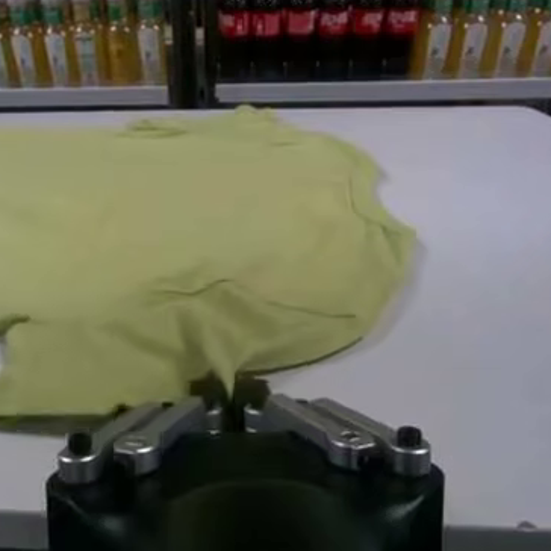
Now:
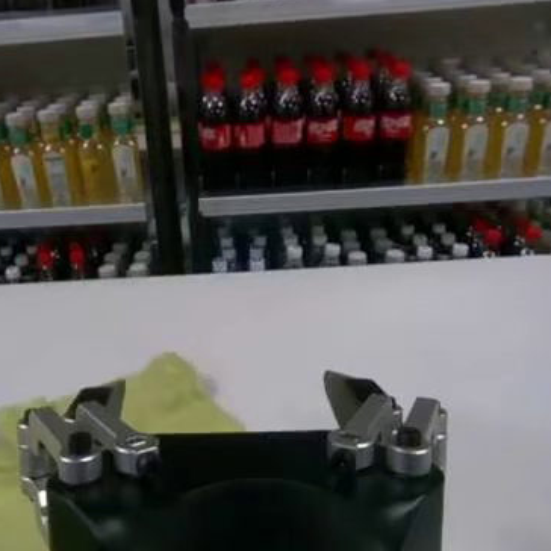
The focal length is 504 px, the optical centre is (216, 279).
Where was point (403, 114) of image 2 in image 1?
[409, 8]
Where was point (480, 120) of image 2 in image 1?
[481, 19]
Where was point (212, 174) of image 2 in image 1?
[229, 62]
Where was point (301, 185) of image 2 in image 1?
[311, 76]
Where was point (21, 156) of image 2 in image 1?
[54, 35]
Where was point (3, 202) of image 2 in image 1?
[36, 79]
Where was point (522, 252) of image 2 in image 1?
hidden
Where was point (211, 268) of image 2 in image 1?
hidden
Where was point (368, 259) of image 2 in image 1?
hidden
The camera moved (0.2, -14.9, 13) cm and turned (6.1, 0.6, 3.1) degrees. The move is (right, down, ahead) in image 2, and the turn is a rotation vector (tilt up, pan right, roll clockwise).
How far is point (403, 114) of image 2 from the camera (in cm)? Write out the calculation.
Same point in image 1: (409, 8)
Lens distortion: small
Corrected for the turn = (409, 8) rotated by (-6.1, -0.6, -3.1) degrees = (381, 65)
Disparity in y = 65 - 114 = -49 px
Pixels from centre = 65 - 279 = -214 px
Depth = (focal length * move down - pixels from centre * move ahead) / disparity = (504 * (-14.9) - (-214) * 13) / (-49) = (-7509.6 - (-2782)) / (-49) = -4727.6 / (-49) = 96.5 cm
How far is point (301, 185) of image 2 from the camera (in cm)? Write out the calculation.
Same point in image 1: (311, 76)
Lens distortion: small
Corrected for the turn = (311, 76) rotated by (-6.1, -0.6, -3.1) degrees = (293, 132)
Disparity in y = 132 - 185 = -53 px
Pixels from centre = 132 - 279 = -147 px
Depth = (focal length * move down - pixels from centre * move ahead) / disparity = (504 * (-14.9) - (-147) * 13) / (-53) = (-7509.6 - (-1911)) / (-53) = -5598.6 / (-53) = 105.6 cm
